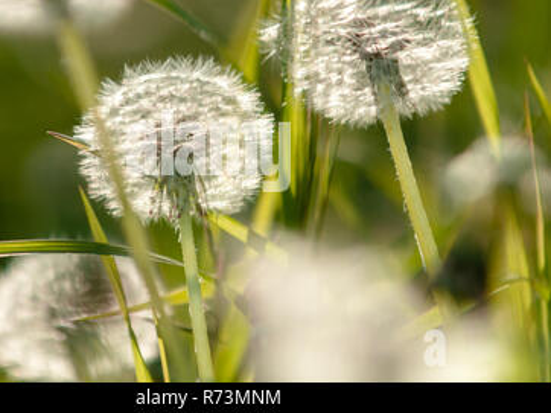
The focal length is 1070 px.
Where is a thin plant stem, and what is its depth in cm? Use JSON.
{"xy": [131, 221], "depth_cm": 21.0}
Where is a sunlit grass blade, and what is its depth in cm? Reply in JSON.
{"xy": [28, 249], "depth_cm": 23.8}
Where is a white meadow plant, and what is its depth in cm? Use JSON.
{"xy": [373, 54], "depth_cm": 24.6}
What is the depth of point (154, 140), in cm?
24.2
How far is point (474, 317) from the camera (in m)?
0.24
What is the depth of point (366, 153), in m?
0.33
